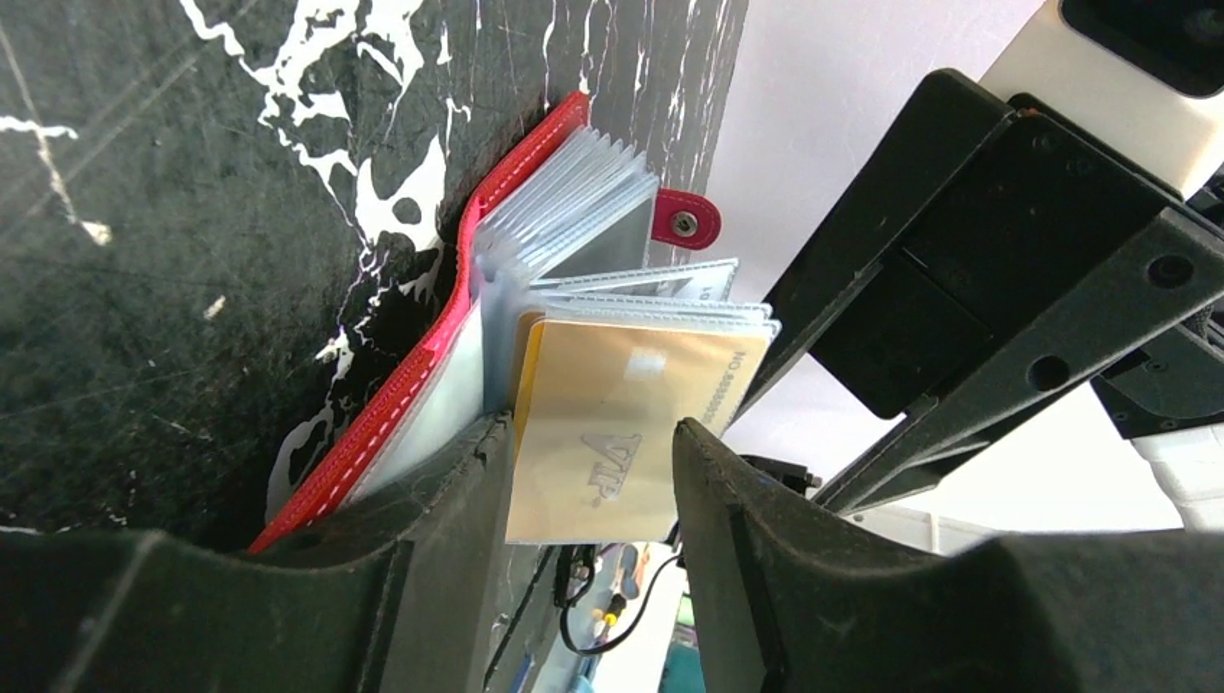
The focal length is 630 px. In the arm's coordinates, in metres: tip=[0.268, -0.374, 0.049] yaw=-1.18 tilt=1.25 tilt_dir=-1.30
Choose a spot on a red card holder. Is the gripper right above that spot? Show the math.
Red card holder: at (329, 494)
Where the gripper would land: (589, 426)
Error right in the picture ≈ -0.044 m
Error up in the picture ≈ 0.044 m (as if seen from straight overhead; perspective puts the point's pixel below the landing spot)
Picture right, in the arm's axes = (cos(yaw), sin(yaw)) = (cos(-1.18), sin(-1.18)) = (0.381, -0.925)
Picture up, in the arm's axes = (-sin(yaw), cos(yaw)) = (0.925, 0.381)
Move = error right · picture right + error up · picture up = -0.044 · (0.381, -0.925) + 0.044 · (0.925, 0.381) = (0.024, 0.057) m
New position = tip + move = (0.268, -0.374) + (0.024, 0.057) = (0.292, -0.317) m
Distance to move = √(0.024² + 0.057²) = 0.062 m
Lined up (within 0.02 m)? 0.062 ≥ 0.02, so no
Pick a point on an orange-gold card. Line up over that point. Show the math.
Orange-gold card: at (618, 378)
Where the gripper would land: (589, 426)
Error right in the picture ≈ 0.008 m
Error up in the picture ≈ 0.012 m
Picture right, in the arm's axes = (cos(yaw), sin(yaw)) = (cos(-1.18), sin(-1.18)) = (0.381, -0.925)
Picture up, in the arm's axes = (-sin(yaw), cos(yaw)) = (0.925, 0.381)
Move = error right · picture right + error up · picture up = 0.008 · (0.381, -0.925) + 0.012 · (0.925, 0.381) = (0.014, -0.003) m
New position = tip + move = (0.268, -0.374) + (0.014, -0.003) = (0.282, -0.377) m
Distance to move = √(0.014² + (-0.003)²) = 0.014 m
Lined up before moving (within 0.02 m)? 0.014 < 0.02, so yes
